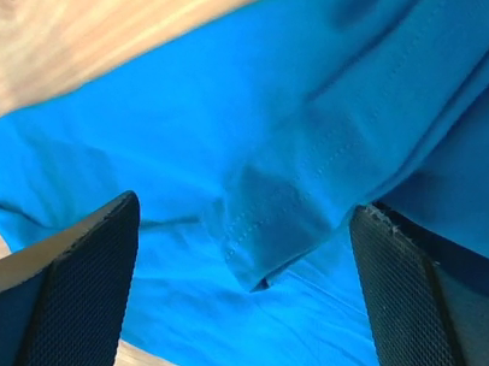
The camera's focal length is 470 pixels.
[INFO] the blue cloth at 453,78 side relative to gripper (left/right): right
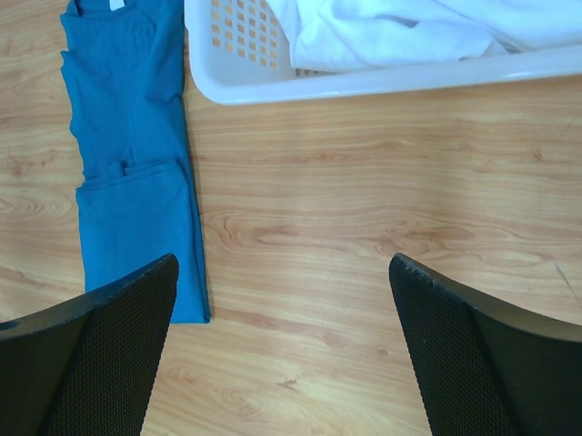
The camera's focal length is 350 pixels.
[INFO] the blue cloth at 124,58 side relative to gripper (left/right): left
